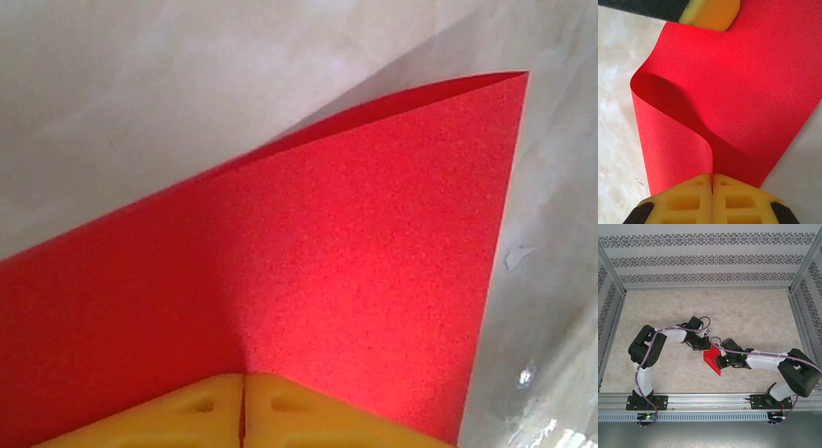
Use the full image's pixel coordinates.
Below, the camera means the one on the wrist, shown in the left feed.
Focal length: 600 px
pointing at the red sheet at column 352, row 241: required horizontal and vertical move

It needs 18 mm right and 21 mm up.

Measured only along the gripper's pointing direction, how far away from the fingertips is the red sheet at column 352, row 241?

Something like 15 mm.

